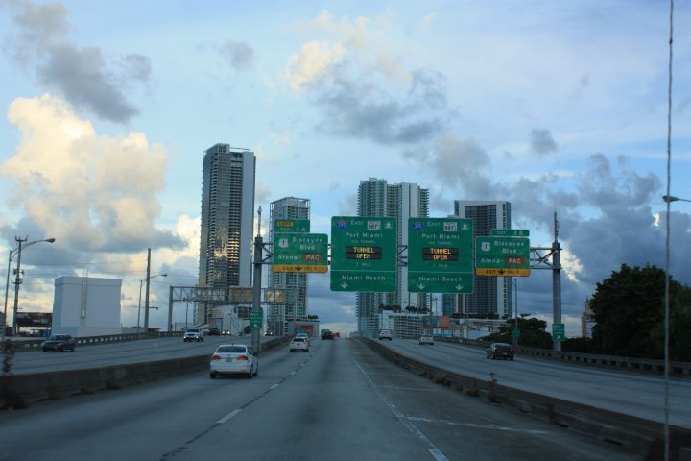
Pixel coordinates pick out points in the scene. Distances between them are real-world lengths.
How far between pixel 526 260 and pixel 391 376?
17.6m

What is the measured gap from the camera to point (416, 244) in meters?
46.7

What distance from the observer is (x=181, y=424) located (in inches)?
562

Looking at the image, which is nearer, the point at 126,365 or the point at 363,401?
the point at 363,401

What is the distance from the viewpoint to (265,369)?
132ft

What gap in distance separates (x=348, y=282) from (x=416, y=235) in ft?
18.3

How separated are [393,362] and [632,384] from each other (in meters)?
20.8

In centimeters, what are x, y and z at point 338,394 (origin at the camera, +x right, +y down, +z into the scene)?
(-24, 554, 2352)

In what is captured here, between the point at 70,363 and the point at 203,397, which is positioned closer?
the point at 203,397

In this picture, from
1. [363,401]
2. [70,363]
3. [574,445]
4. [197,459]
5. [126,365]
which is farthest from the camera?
[70,363]

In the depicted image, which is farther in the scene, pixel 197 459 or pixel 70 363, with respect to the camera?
pixel 70 363

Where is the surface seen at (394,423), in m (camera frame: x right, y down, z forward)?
(1.08, 4.22, 15.24)

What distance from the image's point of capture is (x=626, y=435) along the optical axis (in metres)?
12.0

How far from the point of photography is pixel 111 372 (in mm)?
24062

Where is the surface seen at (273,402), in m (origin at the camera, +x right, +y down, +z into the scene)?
(-2.05, 4.87, 19.66)

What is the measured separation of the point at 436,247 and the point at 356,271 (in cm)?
559

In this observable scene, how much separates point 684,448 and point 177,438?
26.8 ft

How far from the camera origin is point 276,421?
15195mm

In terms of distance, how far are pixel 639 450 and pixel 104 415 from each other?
11342 millimetres

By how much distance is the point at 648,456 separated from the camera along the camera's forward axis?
10.7 meters

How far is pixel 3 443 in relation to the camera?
11.5 metres

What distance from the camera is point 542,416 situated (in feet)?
55.0

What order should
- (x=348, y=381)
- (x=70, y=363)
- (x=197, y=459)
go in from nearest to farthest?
1. (x=197, y=459)
2. (x=348, y=381)
3. (x=70, y=363)
